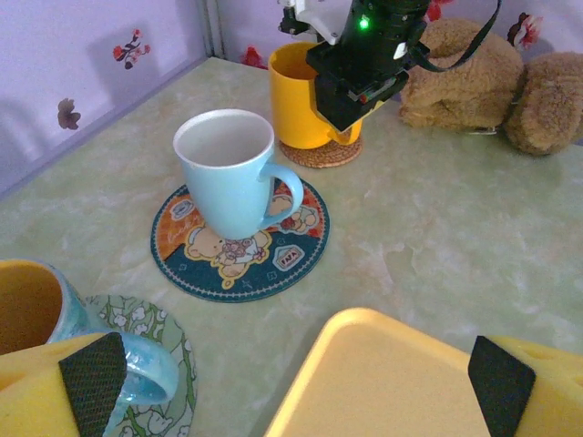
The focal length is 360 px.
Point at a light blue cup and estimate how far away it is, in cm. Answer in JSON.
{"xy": [223, 146], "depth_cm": 33.8}
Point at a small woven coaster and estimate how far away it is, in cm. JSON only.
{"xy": [331, 155], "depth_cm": 43.7}
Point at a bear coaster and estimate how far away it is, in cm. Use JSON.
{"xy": [215, 269], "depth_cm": 33.3}
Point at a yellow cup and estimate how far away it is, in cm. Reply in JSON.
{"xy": [302, 129], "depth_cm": 39.6}
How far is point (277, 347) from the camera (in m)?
0.285
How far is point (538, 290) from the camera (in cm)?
31.7
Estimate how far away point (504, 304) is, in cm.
30.9
